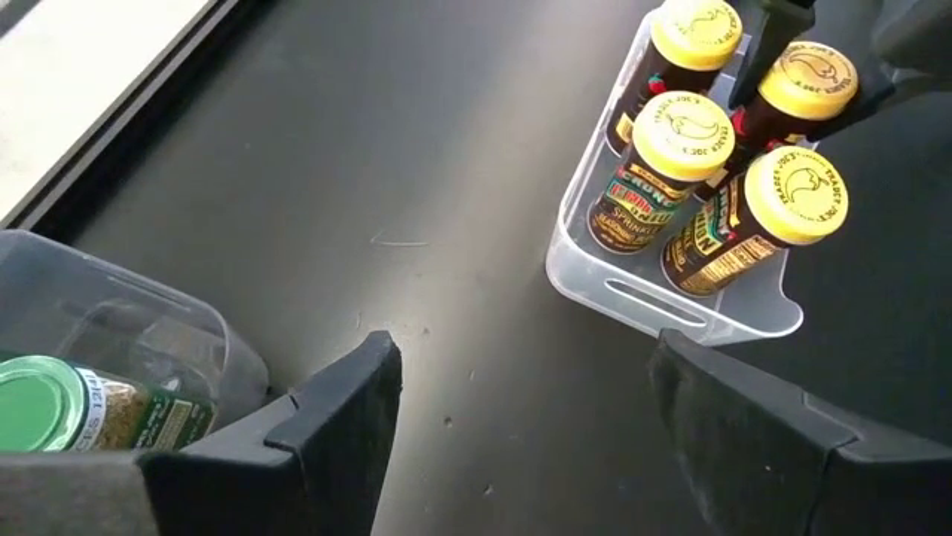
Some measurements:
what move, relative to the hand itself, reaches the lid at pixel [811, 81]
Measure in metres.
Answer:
right: 0.167, then up: 0.065, then forward: 0.180
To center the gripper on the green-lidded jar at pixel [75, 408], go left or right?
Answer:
left
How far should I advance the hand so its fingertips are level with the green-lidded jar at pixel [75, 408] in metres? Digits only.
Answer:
0.051
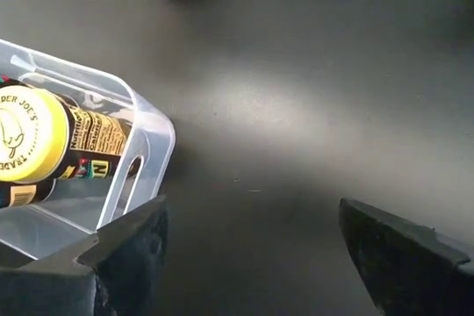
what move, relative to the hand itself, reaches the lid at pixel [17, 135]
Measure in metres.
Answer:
left: 0.116, then up: 0.018, then forward: 0.039
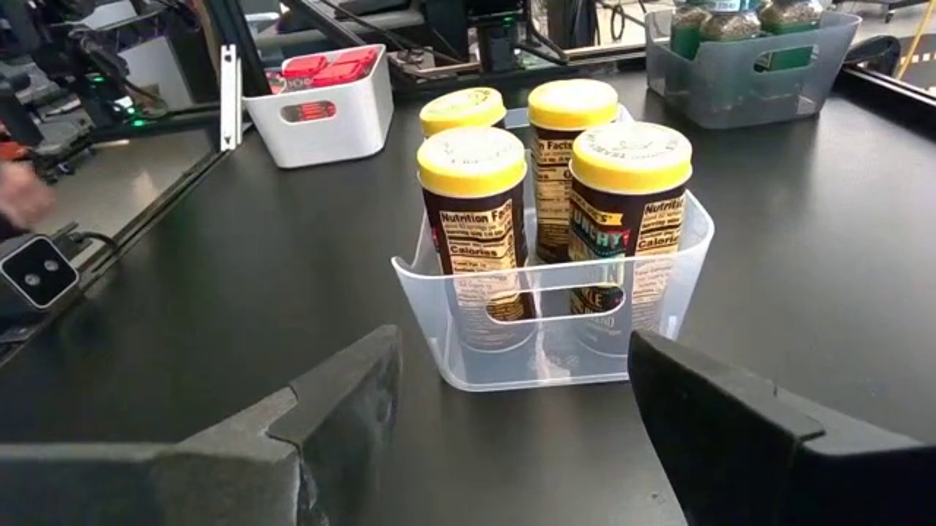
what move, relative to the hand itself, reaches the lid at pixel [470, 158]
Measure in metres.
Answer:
left: 0.013, then up: 0.026, then forward: 0.122
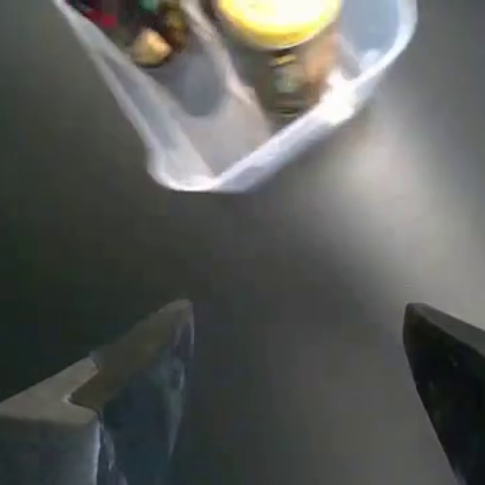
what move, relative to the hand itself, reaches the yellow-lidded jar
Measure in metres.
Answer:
left: 0.002, then up: 0.075, then forward: 0.092
